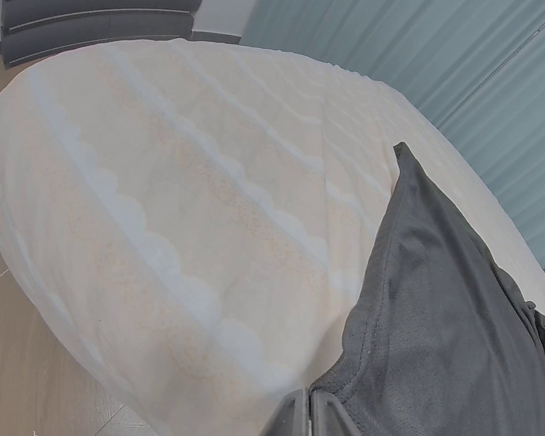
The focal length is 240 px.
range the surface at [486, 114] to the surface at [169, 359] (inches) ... 70
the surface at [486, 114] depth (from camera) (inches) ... 42
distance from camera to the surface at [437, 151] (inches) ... 25
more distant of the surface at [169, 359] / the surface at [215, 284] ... surface at [215, 284]
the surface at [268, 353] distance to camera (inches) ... 4
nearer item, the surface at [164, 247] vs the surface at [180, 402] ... surface at [180, 402]
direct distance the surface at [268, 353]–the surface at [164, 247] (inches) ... 3
